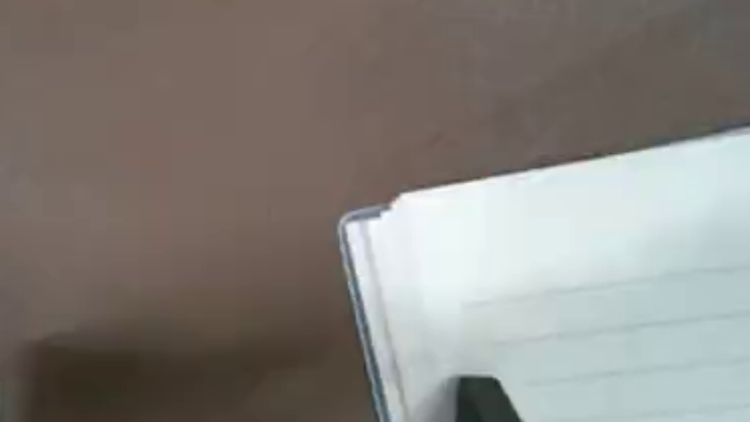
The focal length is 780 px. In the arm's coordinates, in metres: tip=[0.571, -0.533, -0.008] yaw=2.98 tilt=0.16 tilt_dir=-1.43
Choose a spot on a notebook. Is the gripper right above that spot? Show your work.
Notebook: pixel (684, 310)
Going straight down, the gripper lands at: (229, 384)
Offset right in the image ≈ 0.083 m
Offset up in the image ≈ 0.019 m
Image right, in the arm's axes = (cos(yaw), sin(yaw)) = (cos(2.98), sin(2.98)) = (-0.987, 0.161)
Image up, in the arm's axes = (-sin(yaw), cos(yaw)) = (-0.161, -0.987)
Move = offset right × image right + offset up × image up = 0.083 × (-0.987, 0.161) + 0.019 × (-0.161, -0.987) = (-0.085, -0.005) m
Target = tip + move = (0.571, -0.533) + (-0.085, -0.005) = (0.486, -0.538) m
Distance to move = √((-0.085)² + (-0.005)²) = 0.085 m
Lined up (within 0.02 m)? 0.085 ≥ 0.02, so no
